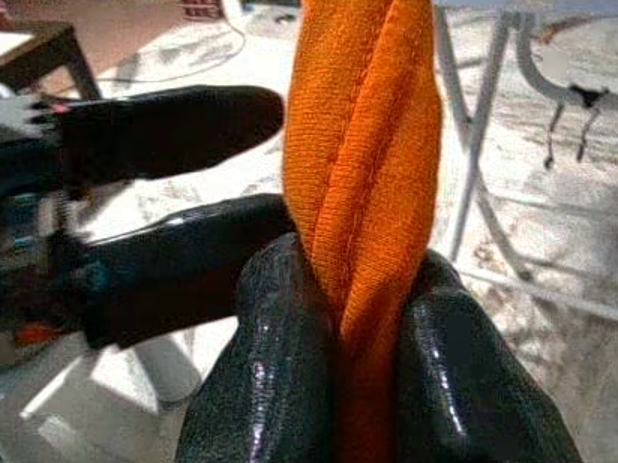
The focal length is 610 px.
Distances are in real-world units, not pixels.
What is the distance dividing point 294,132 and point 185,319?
7.3 centimetres

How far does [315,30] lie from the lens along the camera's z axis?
80mm

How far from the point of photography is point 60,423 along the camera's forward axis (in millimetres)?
1038

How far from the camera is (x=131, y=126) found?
0.613 ft

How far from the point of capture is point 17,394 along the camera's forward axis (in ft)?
2.58

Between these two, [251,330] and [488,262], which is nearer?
[251,330]

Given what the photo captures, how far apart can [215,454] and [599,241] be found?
1.25m

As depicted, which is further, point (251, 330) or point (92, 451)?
point (92, 451)

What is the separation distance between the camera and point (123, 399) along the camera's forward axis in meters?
1.06

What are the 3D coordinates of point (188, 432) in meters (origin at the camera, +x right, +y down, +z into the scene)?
(-0.012, 0.021, 0.061)

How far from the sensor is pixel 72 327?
0.14 meters

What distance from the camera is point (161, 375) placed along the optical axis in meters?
1.00

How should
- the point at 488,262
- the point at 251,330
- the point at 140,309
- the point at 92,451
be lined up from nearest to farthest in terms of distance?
1. the point at 251,330
2. the point at 140,309
3. the point at 92,451
4. the point at 488,262

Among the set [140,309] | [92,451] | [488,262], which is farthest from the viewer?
[488,262]

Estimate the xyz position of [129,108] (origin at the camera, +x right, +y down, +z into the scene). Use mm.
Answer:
(-55, -37, 186)

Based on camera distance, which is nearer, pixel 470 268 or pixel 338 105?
pixel 338 105

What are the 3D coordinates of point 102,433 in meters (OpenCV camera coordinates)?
(-0.351, 0.344, 1.010)

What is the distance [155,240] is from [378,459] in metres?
0.09

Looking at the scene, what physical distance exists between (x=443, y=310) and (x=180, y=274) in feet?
0.26

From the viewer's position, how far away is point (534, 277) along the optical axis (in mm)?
1123

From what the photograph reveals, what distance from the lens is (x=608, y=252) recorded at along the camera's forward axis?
3.742 feet

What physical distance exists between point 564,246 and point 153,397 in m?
0.82

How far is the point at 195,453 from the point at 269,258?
0.092 feet
